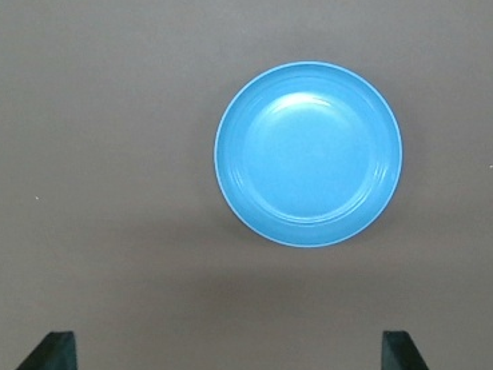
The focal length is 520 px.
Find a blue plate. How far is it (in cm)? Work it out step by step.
Location: (307, 144)
Opposite edges: (215, 154), (401, 154)
Size in the image = 401 - 215 = 186 px
Real size ≈ 19.6 cm
Depth = focal length * real size / size in the image = 520 * 19.6 / 186 = 54.8 cm
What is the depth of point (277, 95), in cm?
55.7
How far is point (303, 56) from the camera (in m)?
0.562
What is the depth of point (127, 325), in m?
0.589
